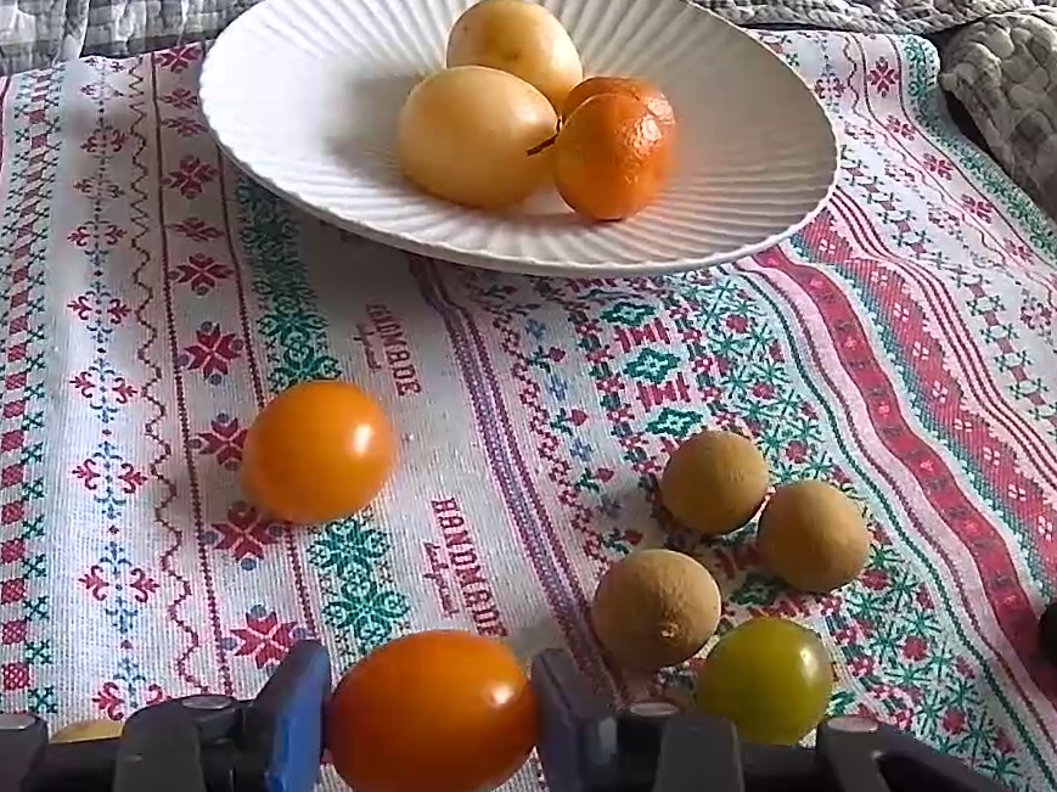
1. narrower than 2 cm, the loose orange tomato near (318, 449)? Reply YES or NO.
NO
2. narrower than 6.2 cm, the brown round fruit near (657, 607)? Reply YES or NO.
YES
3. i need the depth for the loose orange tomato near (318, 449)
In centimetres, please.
20.0 cm
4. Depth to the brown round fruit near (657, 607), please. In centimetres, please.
17.8 cm
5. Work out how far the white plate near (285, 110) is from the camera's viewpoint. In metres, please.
0.273 m
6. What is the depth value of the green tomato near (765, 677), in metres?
0.168 m
